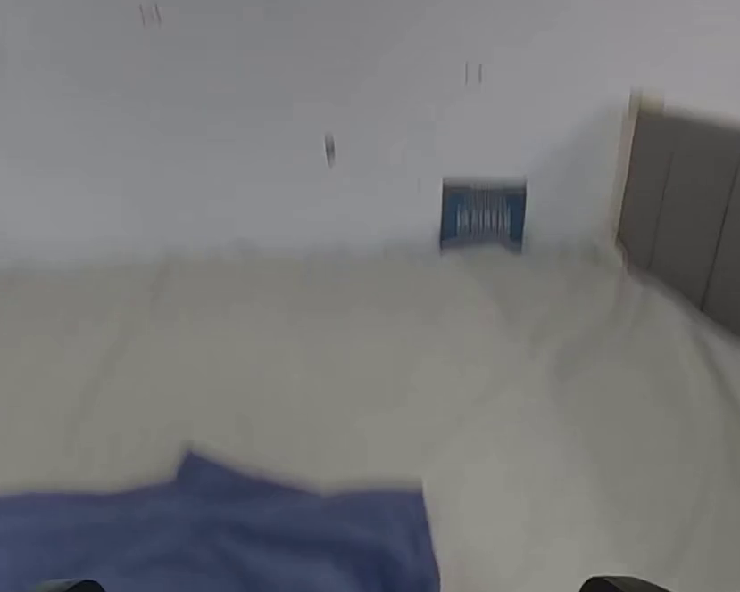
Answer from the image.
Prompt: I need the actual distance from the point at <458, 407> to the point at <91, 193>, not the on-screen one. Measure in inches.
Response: 34.2 inches.

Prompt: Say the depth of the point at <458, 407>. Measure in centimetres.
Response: 48.6 centimetres.

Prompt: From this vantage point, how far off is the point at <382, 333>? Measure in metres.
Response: 0.633 metres.

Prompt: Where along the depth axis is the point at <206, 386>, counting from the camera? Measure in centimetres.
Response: 51.7 centimetres.

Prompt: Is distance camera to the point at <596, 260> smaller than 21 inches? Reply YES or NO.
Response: NO.

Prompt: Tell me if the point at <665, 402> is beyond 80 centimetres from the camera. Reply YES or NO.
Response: NO.

